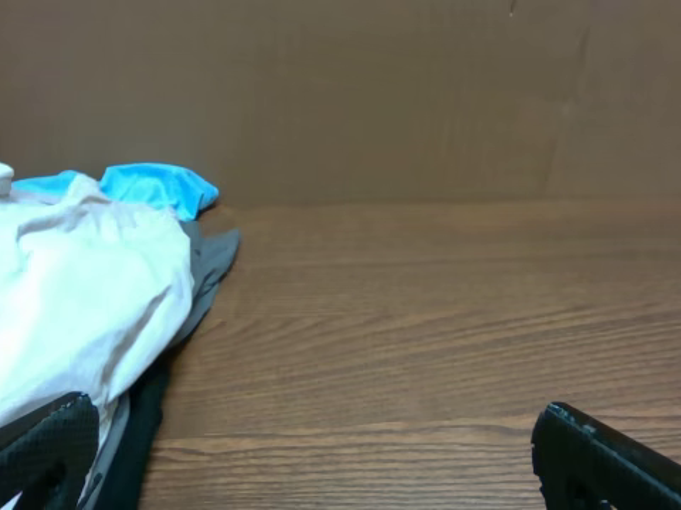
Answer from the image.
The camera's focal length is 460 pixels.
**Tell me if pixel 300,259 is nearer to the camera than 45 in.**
Yes

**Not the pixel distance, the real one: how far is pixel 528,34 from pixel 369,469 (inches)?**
20.1

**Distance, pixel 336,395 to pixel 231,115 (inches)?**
14.7

